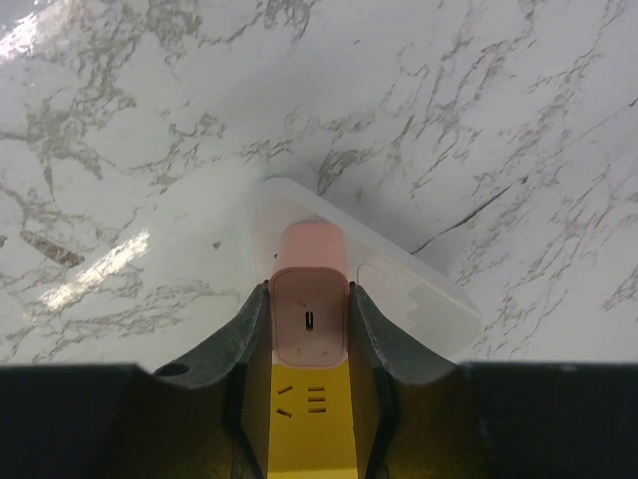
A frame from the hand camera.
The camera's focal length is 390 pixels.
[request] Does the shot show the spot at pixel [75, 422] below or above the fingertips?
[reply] below
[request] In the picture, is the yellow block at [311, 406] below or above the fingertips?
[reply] below
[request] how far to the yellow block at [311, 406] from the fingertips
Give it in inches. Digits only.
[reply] 2.2
